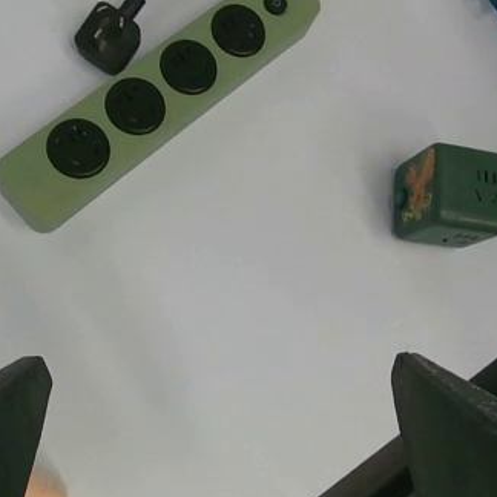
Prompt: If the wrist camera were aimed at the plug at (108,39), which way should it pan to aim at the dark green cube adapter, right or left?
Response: Right.

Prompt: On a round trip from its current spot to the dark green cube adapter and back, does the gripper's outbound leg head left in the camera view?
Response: No.

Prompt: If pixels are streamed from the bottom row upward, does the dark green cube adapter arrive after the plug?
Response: No.

